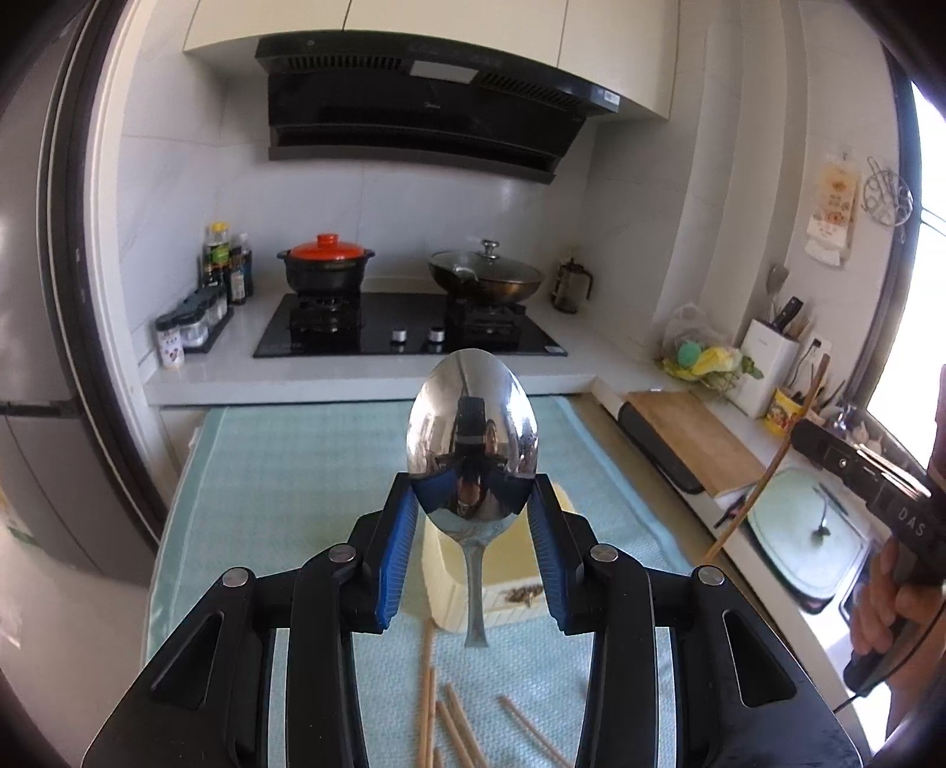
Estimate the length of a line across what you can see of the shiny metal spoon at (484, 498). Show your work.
Actual size ≈ 3.7 cm
Edge pixels: (418, 498), (528, 498)
Size in pixels = 528 - 418 = 110 px
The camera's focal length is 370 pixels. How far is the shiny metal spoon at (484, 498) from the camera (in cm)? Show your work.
Distance from the camera = focal length · actual size / size in pixels = 370 · 3.7 / 110 = 12.4 cm
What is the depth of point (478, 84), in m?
0.700
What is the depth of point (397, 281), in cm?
116.8
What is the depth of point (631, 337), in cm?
102.0
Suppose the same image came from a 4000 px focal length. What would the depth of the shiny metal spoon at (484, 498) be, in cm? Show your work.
Distance from the camera = focal length · actual size / size in pixels = 4000 · 3.7 / 110 = 134.5 cm
